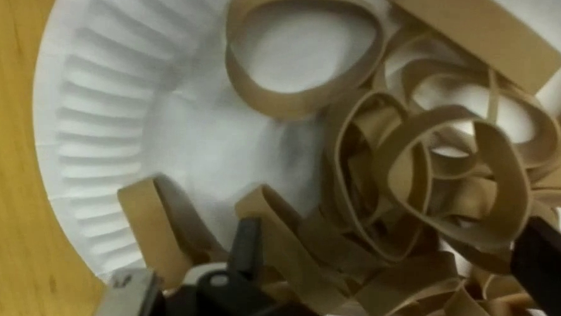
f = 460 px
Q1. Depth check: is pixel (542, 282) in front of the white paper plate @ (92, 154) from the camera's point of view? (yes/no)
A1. Yes.

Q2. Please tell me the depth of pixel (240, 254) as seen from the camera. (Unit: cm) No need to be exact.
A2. 13 centimeters.

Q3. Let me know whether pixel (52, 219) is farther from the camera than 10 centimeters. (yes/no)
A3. Yes.

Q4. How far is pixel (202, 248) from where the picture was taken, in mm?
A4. 174 millimeters.

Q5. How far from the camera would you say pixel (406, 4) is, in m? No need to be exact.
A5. 0.12 meters.

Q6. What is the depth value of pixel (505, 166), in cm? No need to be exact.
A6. 13 centimeters.

